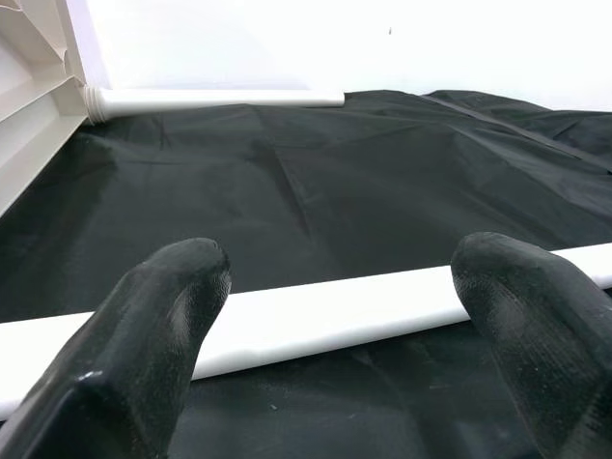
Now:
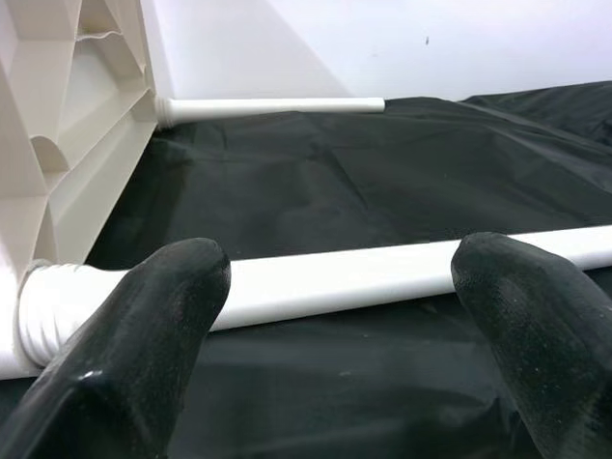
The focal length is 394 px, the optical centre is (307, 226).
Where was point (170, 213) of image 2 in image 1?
[71, 229]
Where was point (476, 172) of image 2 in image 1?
[433, 178]
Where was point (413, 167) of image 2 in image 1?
[365, 172]
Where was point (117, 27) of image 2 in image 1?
[13, 3]
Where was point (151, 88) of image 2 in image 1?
[77, 76]
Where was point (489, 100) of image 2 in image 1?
[454, 94]
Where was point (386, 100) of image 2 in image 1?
[346, 94]
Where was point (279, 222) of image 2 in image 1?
hidden
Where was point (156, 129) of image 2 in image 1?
[86, 124]
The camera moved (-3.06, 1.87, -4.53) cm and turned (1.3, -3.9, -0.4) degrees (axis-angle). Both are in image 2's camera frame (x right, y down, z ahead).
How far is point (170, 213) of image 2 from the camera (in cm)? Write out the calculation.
In image 1: (71, 229)
Lens distortion: small
Without the rotation = (71, 229) rotated by (-1.3, 3.9, 0.4) degrees = (106, 236)
Shift in x = 106 - 170 = -64 px
Pixels from centre = 106 - 307 = -201 px
Depth = (focal length * move right - pixels from centre * move ahead) / shift = (394 * (-3.06) - (-201) * (-4.53)) / (-64) = (-1205.64 - 910.53) / (-64) = -2116.17 / (-64) = 33.1 cm
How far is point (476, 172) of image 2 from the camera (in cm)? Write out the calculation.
In image 1: (433, 178)
Lens distortion: small
Without the rotation = (433, 178) rotated by (-1.3, 3.9, 0.4) degrees = (463, 187)
Shift in y = 187 - 172 = 15 px
Pixels from centre = 187 - 226 = -39 px
Depth = (focal length * move down - pixels from centre * move ahead) / shift = (394 * 1.87 - (-39) * (-4.53)) / 15 = (736.78 - 176.67) / 15 = 560.11 / 15 = 37.3 cm
